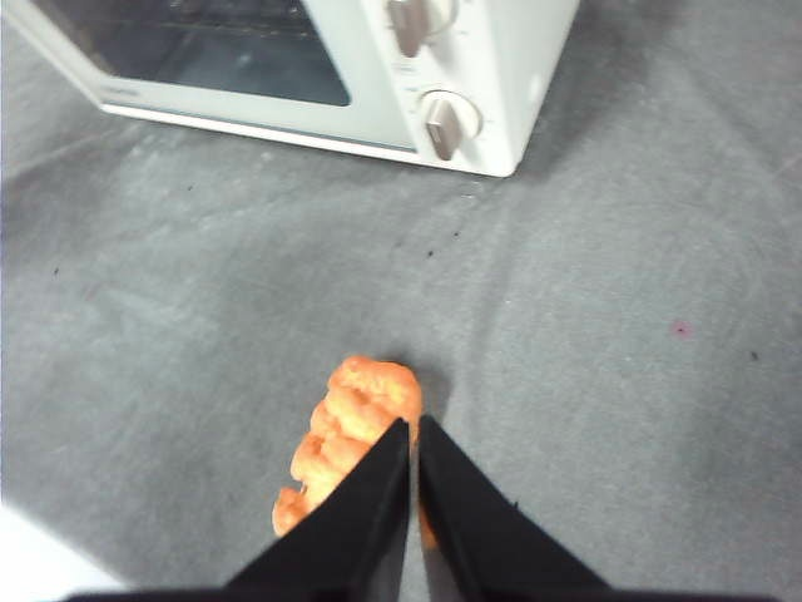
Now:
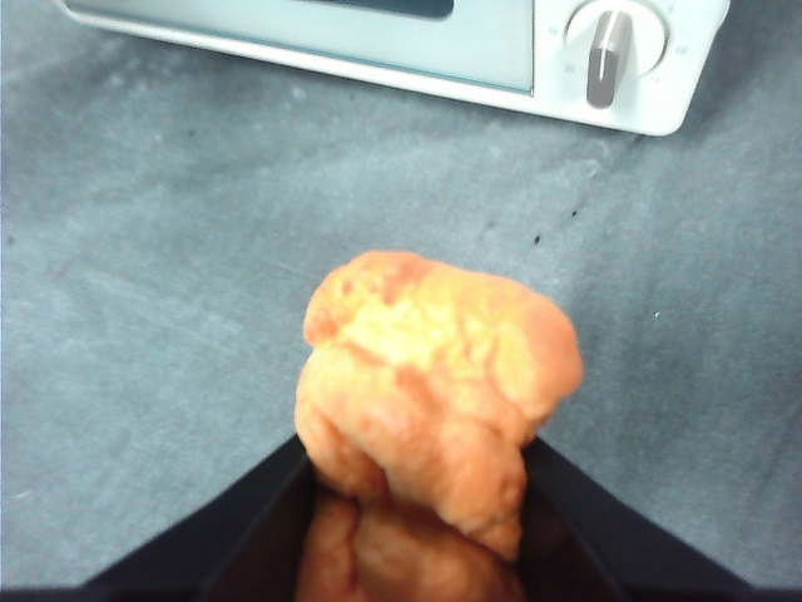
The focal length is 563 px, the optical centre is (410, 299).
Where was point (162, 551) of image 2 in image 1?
on the gripper
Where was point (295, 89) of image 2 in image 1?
[265, 154]
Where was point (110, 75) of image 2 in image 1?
[132, 148]
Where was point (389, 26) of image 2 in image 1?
[316, 110]
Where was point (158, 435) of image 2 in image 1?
[158, 404]
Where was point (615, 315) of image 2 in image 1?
[480, 304]
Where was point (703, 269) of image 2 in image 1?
[541, 269]
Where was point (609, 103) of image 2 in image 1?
[450, 158]
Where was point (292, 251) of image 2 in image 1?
[258, 269]
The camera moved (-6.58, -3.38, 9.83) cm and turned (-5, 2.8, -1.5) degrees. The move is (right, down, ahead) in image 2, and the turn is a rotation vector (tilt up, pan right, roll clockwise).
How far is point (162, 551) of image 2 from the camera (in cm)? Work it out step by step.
Same point in image 1: it moves with the camera, so can't triangulate
Estimated depth: about 7.4 cm
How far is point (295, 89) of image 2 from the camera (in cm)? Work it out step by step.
Same point in image 1: (265, 154)
Lens distortion: small
Corrected for the turn = (265, 154) rotated by (5, -2.8, 1.5) degrees = (235, 93)
Parallax in x = 235 - 295 = -60 px
Pixels from centre = 235 - 410 = -175 px
Depth = (focal length * move right - pixels from centre * move ahead) / parallax = (563 * (-6.58) - (-175) * 9.83) / (-60) = (-3704.54 - (-1720.25)) / (-60) = -1984.29 / (-60) = 33.1 cm
